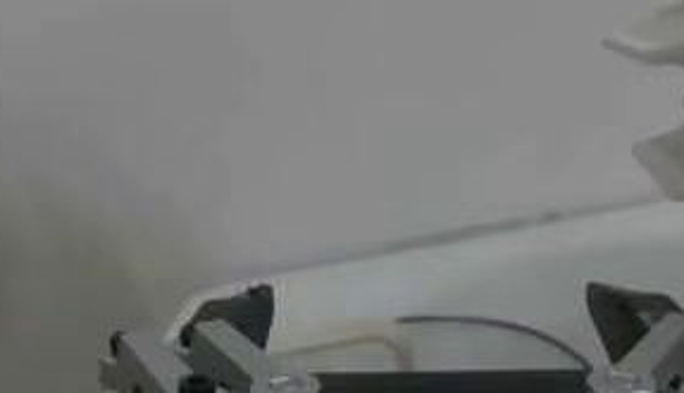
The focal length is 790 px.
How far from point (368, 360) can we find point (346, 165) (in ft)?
0.75

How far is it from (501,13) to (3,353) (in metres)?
0.59

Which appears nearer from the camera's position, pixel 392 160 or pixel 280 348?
pixel 280 348

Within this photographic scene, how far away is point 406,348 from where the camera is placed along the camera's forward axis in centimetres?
53.1

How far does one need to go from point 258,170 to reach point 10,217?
249mm

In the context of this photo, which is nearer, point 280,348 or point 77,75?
point 280,348

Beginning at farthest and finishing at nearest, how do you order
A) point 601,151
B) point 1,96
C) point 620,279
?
1. point 1,96
2. point 601,151
3. point 620,279

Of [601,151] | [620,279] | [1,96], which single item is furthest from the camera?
[1,96]

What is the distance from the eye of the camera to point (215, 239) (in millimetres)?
750

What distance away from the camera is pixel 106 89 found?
724 mm

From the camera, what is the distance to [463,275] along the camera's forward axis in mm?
630

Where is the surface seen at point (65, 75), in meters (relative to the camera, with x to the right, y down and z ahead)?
(-0.252, -0.112, 0.725)

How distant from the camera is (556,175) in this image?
27.07 inches

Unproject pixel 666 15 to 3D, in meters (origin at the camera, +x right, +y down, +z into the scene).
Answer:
(0.144, -0.080, 0.331)

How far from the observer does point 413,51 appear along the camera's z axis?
2.209 ft

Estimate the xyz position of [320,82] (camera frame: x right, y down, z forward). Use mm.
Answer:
(-18, -102, 693)

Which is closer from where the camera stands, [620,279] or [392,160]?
[620,279]

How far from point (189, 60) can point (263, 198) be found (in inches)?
5.60

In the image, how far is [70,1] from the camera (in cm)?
70.5

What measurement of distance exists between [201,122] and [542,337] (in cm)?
37.0

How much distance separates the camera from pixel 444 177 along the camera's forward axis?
702 millimetres

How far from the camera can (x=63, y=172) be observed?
2.471ft

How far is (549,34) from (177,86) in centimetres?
33.4
